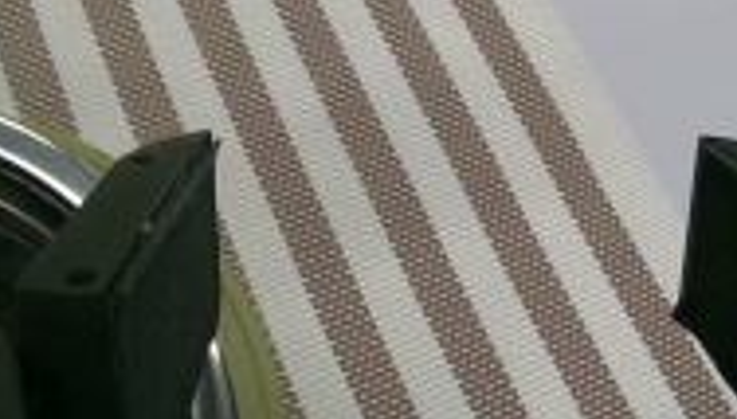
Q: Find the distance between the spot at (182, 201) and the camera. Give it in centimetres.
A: 8.9 cm
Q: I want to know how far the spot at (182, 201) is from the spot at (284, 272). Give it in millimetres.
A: 108 mm
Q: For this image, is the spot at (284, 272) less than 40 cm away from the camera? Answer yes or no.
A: Yes
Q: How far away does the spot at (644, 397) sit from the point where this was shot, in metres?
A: 0.198 m
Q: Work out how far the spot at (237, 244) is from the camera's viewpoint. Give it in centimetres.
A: 19.7 cm
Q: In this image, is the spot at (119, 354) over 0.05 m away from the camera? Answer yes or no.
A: Yes
